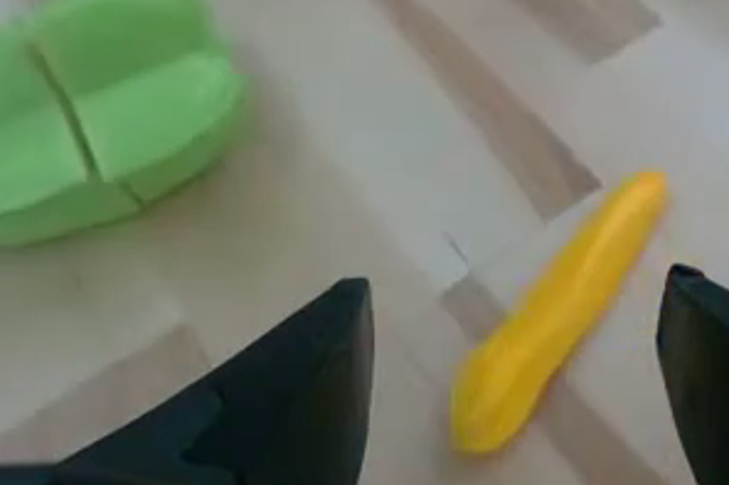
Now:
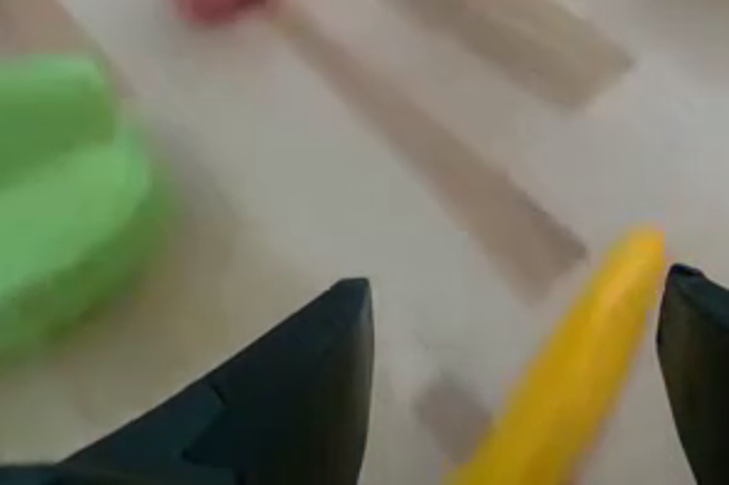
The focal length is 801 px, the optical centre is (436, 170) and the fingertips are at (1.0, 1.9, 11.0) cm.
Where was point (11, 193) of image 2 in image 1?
[124, 88]
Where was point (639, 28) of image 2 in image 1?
out of view
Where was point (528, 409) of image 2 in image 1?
[537, 309]
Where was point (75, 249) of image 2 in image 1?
[173, 140]
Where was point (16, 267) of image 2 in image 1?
[125, 149]
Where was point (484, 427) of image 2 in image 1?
[500, 318]
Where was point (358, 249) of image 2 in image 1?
[400, 165]
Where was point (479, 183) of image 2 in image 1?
[510, 115]
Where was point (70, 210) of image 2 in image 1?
[171, 106]
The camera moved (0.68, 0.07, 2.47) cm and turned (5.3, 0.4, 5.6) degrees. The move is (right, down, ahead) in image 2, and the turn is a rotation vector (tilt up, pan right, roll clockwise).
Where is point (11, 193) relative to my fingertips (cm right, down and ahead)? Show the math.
Same point in image 1: (124, 88)
Lens distortion: small
Without the rotation = (124, 88) rotated by (-5.3, -0.4, -5.6) degrees = (116, 193)
Shift in x = 116 - 11 = 105 px
Pixels from centre = 116 - 436 = -320 px
Depth = (focal length × move right - pixels from centre × move ahead) / shift = (801 × 0.68 - (-320) × 2.47) / 105 = (544.68 - (-790.4)) / 105 = 1335.08 / 105 = 12.7 cm
Right of the camera = (x - centre x) × depth / focal length = (11 - 436) × 12.7 / 801 = -6.7 cm
Down from the camera = (y - centre y) × depth / focal length = (193 - 170) × 12.7 / 801 = 0.4 cm
From the fingertips = (right, down, depth) - fingertips = (-6.7, 0.4, 12.7) - (1.0, 1.9, 11.0) = (-7.7, -1.5, 1.7) cm
Between the fingers? no
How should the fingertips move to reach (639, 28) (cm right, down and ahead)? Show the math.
Same point in image 1: out of view, so can't triangulate
Depth by eye ≈ 18.0 cm
Right of the camera = (x - centre x) × depth / focal length = (639 - 436) × 18.0 / 801 = 4.6 cm
Down from the camera = (y - centre y) × depth / focal length = (28 - 170) × 18.0 / 801 = -3.2 cm
From the fingertips = (right, down, depth) - fingertips = (4.6, -3.2, 18.0) - (1.0, 1.9, 11.0) = (3.6, -5.1, 7.0) cm
Between the fingers? no
